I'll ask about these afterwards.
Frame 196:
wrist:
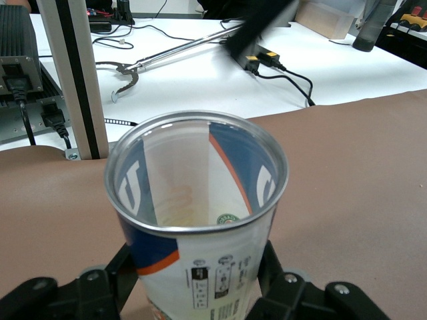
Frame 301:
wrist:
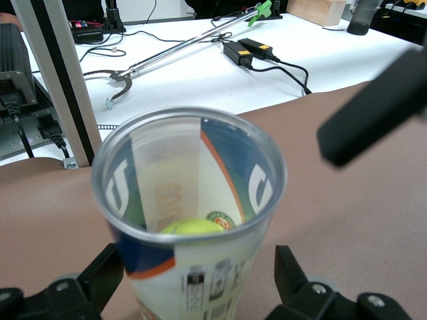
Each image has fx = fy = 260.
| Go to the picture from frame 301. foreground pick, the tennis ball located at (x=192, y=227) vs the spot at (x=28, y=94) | The tennis ball located at (x=192, y=227). |
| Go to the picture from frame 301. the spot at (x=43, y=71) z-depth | 0.266 m. |
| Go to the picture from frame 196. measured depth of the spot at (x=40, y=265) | 0.259 m. |
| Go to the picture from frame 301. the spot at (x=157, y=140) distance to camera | 0.140 m. |
